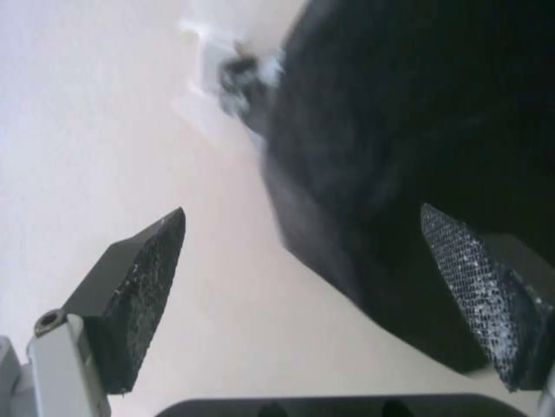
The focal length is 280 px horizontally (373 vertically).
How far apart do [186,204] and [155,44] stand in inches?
7.08

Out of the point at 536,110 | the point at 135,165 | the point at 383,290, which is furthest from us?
the point at 135,165

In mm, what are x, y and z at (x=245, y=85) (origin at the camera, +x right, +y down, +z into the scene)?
(-39, -109, 334)

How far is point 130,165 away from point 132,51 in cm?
14.2

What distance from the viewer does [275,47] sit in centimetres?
31.3

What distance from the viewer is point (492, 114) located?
0.236m

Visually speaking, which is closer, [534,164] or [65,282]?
[534,164]

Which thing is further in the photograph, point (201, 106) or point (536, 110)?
point (201, 106)

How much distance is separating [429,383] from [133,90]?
56.4 cm

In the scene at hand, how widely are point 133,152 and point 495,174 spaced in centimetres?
47.9

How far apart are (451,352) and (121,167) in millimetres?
530

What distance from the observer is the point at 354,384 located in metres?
0.468

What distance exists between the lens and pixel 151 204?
480mm

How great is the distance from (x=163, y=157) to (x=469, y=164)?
0.404 meters

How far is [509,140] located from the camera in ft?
0.787

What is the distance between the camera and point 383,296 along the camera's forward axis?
1.100 feet

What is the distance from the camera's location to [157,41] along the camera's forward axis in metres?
0.373

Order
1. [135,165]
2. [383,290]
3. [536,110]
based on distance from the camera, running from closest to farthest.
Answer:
[536,110], [383,290], [135,165]

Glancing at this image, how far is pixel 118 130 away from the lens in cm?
44.9

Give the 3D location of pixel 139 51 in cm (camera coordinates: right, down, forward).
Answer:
(-19.3, -16.2, 38.7)

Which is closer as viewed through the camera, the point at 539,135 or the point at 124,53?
the point at 539,135

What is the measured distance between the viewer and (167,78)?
39.0 centimetres

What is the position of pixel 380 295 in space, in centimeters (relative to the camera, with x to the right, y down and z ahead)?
(12.2, 7.8, 33.4)
